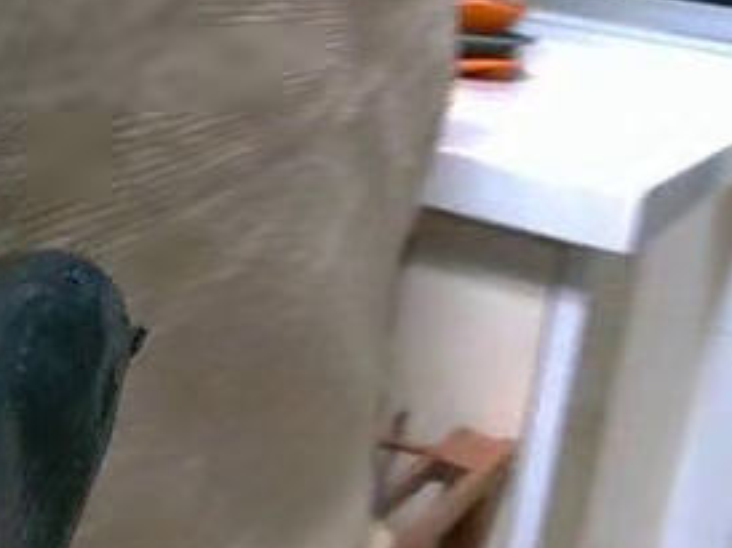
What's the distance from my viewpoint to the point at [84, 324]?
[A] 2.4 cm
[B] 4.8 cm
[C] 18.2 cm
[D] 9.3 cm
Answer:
D
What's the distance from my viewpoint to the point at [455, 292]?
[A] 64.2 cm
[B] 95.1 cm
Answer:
A
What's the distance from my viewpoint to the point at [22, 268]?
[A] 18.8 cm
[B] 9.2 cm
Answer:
B
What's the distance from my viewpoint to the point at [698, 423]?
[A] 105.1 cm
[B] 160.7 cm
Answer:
A
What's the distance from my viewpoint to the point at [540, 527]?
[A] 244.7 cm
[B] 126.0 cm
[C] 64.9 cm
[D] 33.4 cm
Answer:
C
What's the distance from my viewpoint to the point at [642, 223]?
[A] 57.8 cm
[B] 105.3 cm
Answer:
A
